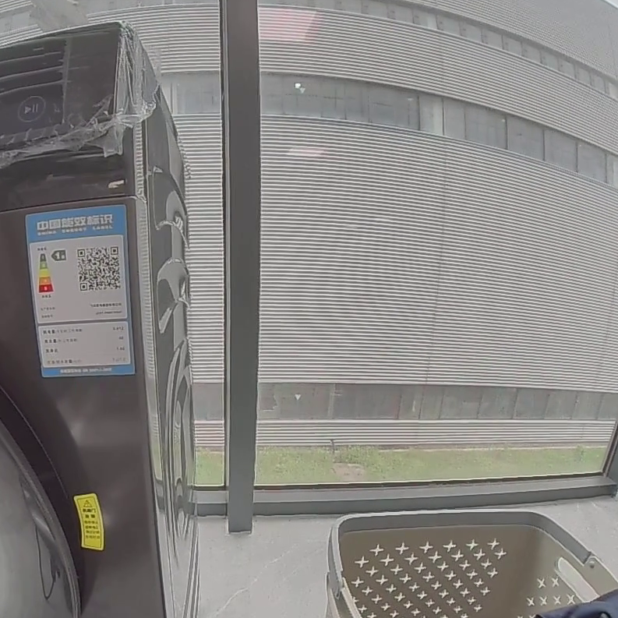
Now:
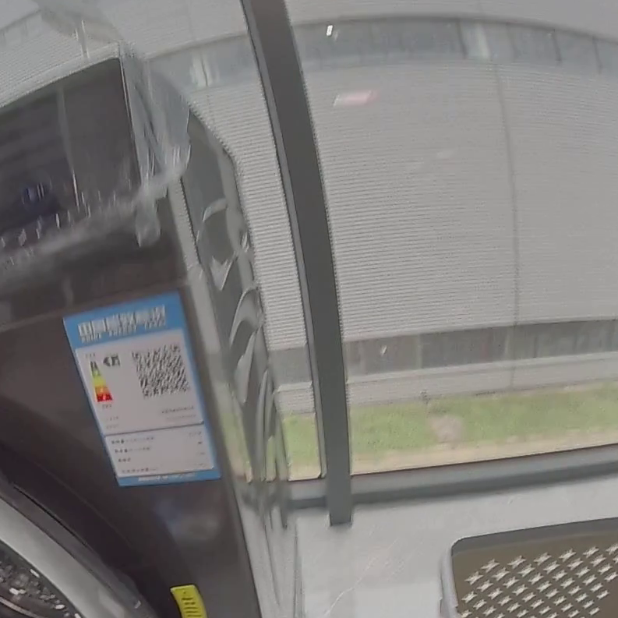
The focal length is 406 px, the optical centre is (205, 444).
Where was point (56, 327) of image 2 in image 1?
[18, 222]
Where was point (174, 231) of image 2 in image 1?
[132, 158]
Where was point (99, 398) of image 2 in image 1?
[41, 289]
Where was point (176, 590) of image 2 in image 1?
[78, 499]
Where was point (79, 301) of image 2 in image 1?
[43, 202]
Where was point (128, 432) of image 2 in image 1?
[59, 323]
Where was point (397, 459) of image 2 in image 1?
[299, 482]
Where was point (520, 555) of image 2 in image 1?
[405, 542]
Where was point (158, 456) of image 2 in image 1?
[82, 348]
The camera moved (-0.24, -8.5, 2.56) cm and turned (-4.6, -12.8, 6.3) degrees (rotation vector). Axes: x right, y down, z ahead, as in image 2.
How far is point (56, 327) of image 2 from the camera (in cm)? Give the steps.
In image 1: (18, 222)
Lens distortion: too large to triangulate
Estimated depth ≈ 20.9 cm
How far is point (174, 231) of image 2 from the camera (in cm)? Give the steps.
In image 1: (132, 158)
Lens distortion: too large to triangulate
Estimated depth ≈ 18.1 cm
